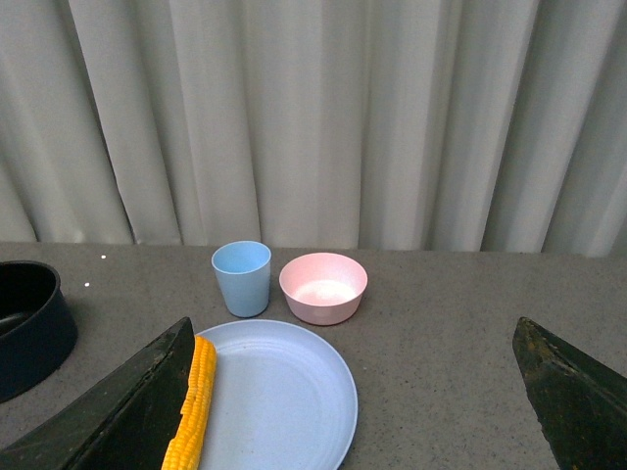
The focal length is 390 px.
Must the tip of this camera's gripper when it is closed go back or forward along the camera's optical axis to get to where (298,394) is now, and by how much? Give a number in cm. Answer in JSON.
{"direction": "forward", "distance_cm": 31.7}

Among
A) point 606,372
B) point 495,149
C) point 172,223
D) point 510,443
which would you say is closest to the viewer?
point 606,372

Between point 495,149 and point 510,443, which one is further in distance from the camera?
point 495,149

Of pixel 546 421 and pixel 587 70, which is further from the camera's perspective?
pixel 587 70

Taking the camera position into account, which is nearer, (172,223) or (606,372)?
(606,372)

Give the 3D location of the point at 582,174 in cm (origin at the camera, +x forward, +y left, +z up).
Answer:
(61.3, -42.6, 10.3)

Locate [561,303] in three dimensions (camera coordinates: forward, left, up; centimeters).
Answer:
(55.0, -35.2, -9.0)

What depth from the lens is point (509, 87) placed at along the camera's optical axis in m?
0.53

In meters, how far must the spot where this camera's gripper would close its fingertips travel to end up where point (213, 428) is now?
0.34

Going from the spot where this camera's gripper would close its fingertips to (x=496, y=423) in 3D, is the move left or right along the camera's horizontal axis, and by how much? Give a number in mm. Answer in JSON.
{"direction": "right", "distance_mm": 175}

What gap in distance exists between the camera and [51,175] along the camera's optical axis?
0.65 meters

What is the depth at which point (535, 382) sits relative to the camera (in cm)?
9.1

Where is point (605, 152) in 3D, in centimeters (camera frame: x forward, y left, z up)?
(57.9, -43.8, 13.1)

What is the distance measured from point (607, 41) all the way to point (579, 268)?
1.087ft

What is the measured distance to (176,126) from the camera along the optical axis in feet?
1.96

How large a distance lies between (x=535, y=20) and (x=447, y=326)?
411mm

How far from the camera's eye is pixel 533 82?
559 millimetres

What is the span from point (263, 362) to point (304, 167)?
0.30 m

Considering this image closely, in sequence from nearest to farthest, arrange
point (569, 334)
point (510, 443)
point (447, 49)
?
point (510, 443), point (569, 334), point (447, 49)

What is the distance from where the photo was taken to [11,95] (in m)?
0.56

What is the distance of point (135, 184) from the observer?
0.62 m

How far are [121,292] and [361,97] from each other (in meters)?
0.46

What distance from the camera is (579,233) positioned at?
65.7 cm

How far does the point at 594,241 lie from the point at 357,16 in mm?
521

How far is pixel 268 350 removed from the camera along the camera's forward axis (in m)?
0.47

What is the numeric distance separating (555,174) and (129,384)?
674 millimetres

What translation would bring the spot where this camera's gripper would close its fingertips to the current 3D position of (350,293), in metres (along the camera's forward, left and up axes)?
(0.458, -0.044, -0.054)
